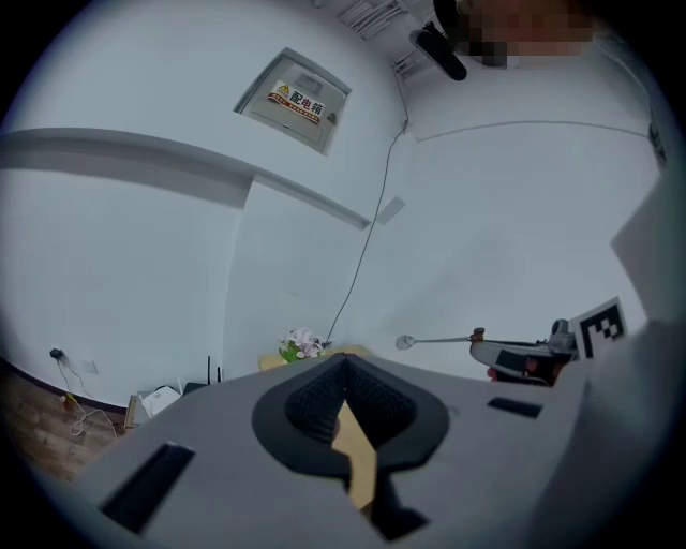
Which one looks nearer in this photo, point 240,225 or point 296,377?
point 296,377

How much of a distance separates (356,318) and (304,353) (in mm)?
593

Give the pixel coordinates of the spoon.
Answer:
(435, 340)

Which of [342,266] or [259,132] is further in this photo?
[342,266]

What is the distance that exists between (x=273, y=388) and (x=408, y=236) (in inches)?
36.03

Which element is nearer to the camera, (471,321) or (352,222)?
(471,321)

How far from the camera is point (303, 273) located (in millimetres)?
788

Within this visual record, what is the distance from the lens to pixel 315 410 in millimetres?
70

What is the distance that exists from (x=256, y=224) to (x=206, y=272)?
317mm

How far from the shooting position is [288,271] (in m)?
0.74

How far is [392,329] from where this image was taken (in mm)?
845

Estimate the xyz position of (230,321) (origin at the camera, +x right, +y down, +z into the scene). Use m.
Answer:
(-0.491, 0.207, 0.612)

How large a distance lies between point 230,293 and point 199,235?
28.6 cm

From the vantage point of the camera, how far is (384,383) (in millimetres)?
70

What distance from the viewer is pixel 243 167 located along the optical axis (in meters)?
0.52

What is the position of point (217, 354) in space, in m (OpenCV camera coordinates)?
(-0.648, 0.414, 0.657)

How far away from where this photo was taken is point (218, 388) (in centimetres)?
5.5

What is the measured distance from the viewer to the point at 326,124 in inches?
25.72
